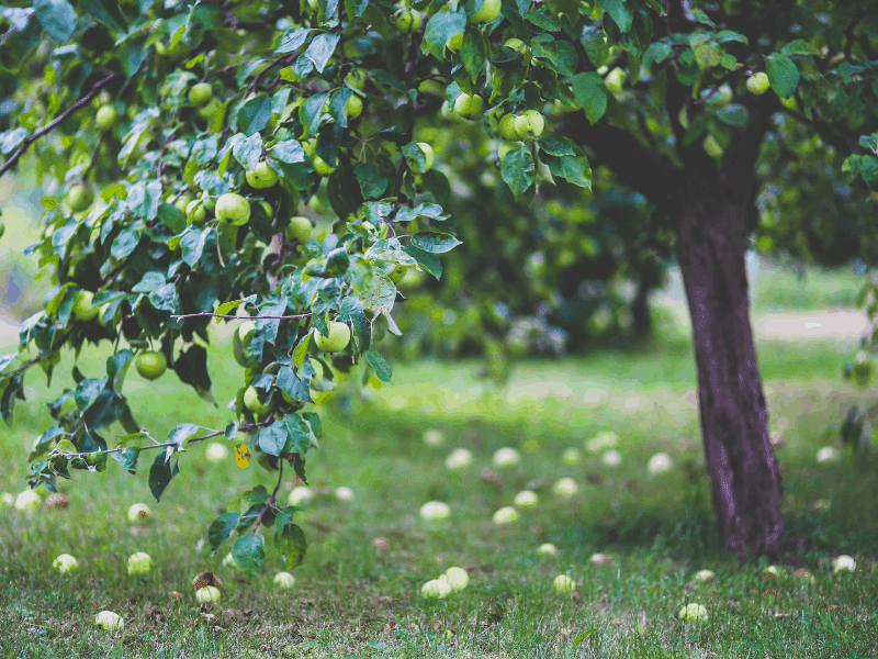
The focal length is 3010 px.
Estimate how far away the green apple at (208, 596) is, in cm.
706.5
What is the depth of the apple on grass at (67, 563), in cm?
718.6
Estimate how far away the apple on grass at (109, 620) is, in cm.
691.1
